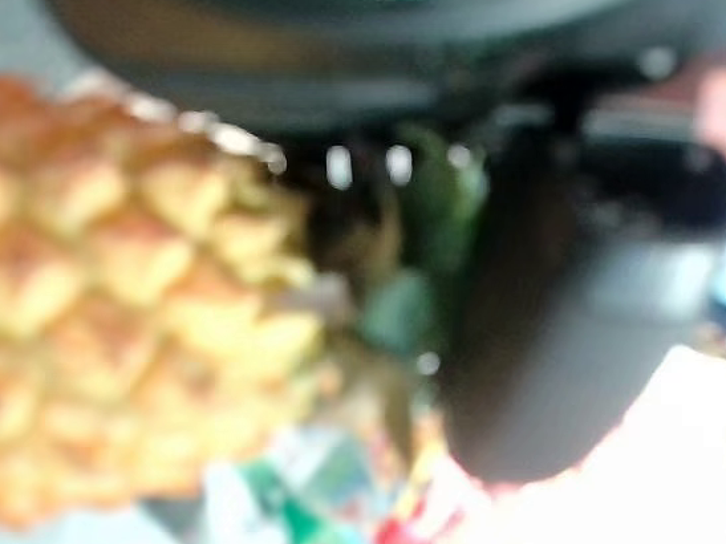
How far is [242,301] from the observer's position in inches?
3.25

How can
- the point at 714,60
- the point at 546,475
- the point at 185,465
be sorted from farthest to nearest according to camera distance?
the point at 185,465, the point at 546,475, the point at 714,60

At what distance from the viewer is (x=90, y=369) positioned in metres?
0.078

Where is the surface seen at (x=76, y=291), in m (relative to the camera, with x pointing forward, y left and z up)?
(0.075, 0.049, -0.003)

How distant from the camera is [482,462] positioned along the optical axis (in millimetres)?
72

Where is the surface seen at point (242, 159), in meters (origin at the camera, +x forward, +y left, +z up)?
(0.088, 0.025, 0.024)

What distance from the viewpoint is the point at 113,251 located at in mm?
75

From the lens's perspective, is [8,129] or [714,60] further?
[8,129]

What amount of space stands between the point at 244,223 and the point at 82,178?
27mm

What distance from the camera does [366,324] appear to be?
8.3 cm

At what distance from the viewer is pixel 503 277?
0.194ft

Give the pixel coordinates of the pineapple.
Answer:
(106, 295)

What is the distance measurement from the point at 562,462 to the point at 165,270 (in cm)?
7.8

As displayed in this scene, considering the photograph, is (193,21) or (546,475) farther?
(546,475)

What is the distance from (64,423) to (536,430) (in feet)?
0.290

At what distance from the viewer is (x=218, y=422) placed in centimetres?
9.1

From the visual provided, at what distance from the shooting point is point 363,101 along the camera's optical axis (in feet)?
0.193
